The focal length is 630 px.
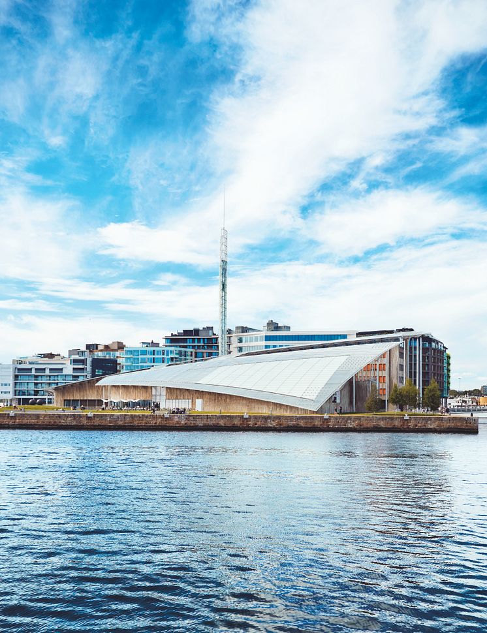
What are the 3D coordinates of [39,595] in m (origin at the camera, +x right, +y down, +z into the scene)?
(-6.20, 8.48, 19.05)

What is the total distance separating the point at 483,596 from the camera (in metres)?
19.3

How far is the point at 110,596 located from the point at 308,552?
7779mm

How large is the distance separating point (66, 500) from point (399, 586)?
19893 mm

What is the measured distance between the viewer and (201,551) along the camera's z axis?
23453 millimetres

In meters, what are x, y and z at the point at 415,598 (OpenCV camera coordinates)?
(5.22, 8.56, 19.05)

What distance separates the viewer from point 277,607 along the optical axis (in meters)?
18.0

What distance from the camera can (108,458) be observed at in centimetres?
5388

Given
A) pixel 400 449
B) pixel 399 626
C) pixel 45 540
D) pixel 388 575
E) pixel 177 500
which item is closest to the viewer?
pixel 399 626

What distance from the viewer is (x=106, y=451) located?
60250 mm

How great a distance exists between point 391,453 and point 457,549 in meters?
34.0

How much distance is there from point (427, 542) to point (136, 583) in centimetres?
1200

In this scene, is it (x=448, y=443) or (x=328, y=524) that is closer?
(x=328, y=524)

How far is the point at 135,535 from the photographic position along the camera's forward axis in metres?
25.8

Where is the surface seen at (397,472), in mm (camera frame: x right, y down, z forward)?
(11001, 11141, 44875)

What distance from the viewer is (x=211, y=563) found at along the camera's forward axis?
22.1 metres

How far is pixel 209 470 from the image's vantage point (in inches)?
1770

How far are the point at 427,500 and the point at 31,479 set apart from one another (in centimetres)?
2495

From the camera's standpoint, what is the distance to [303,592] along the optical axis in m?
19.2

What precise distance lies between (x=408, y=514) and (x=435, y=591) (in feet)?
34.8

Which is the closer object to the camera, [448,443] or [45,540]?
[45,540]

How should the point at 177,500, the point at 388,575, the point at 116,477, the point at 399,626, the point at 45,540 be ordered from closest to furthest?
1. the point at 399,626
2. the point at 388,575
3. the point at 45,540
4. the point at 177,500
5. the point at 116,477

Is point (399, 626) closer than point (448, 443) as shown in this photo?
Yes
